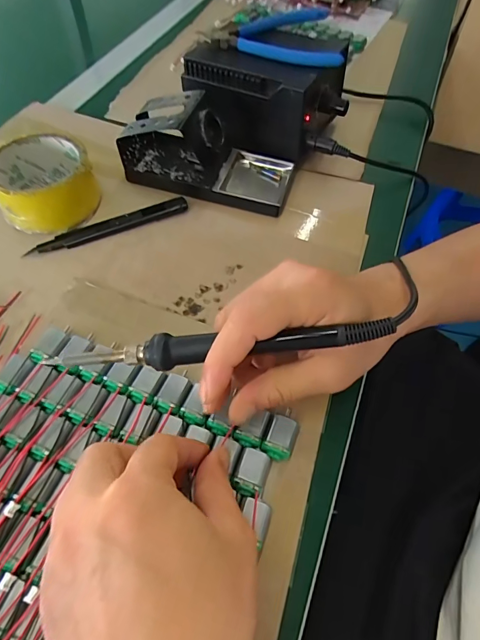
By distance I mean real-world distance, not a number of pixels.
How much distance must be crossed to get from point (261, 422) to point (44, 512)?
13.7cm

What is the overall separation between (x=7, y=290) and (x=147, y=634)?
0.921 ft

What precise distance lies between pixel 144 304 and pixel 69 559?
0.198 metres

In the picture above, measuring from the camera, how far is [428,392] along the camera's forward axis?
1.615 feet

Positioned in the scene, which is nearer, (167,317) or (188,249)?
(167,317)

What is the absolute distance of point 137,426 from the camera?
26.7cm

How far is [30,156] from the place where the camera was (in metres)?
0.386

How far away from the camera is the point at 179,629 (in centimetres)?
14.5

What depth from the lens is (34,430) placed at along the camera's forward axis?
10.37 inches

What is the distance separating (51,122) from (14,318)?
252mm

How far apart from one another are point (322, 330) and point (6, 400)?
212mm

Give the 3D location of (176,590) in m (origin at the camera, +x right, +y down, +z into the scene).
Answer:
(-0.023, 0.096, 0.150)

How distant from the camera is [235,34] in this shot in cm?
39.3

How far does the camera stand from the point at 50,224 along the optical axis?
0.357m

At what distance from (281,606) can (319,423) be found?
10.5 cm

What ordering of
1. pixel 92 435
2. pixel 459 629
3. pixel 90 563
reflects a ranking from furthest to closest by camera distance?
1. pixel 459 629
2. pixel 92 435
3. pixel 90 563

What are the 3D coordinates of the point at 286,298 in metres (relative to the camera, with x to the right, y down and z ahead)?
(0.025, -0.012, 0.220)

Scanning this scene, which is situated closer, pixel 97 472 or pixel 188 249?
pixel 97 472

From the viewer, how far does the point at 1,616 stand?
0.711 feet

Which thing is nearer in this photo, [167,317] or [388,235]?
[167,317]

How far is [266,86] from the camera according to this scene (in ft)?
1.196

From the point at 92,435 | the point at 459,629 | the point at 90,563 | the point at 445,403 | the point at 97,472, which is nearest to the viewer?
the point at 90,563

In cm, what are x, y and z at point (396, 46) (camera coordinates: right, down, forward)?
(25.7, -44.9, 63.1)
